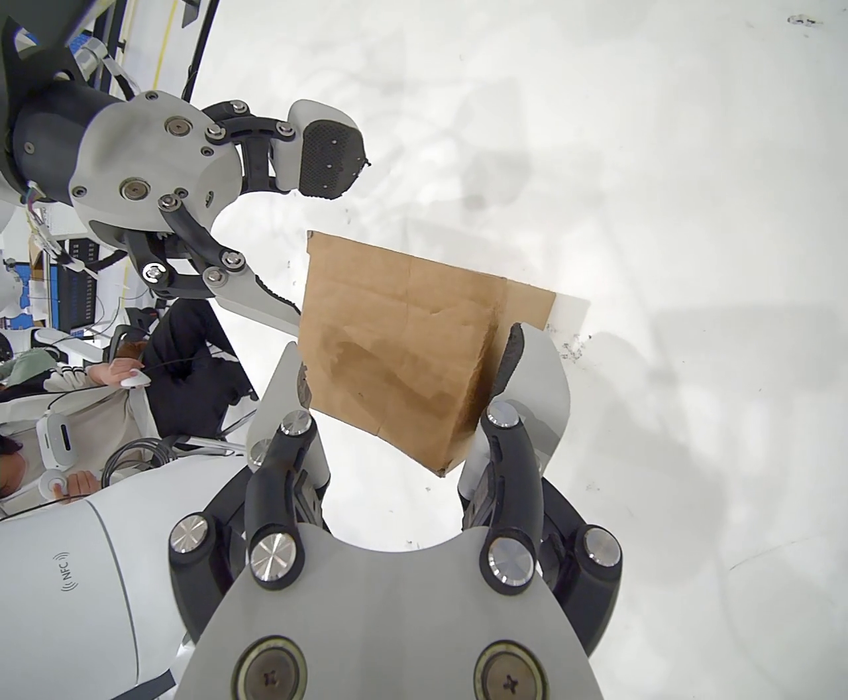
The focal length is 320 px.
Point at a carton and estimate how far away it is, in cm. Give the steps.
Location: (397, 345)
Opposite edges: (390, 443), (435, 262)
Apparent size = √((435 − 390)² + (443 − 262)²) = 187 px
Actual size ≈ 7.6 cm
Distance from the camera = focal length × actual size / apparent size = 320 × 7.6 / 187 = 13.0 cm
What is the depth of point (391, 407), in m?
0.130
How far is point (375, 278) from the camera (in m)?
0.127
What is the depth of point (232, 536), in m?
0.074
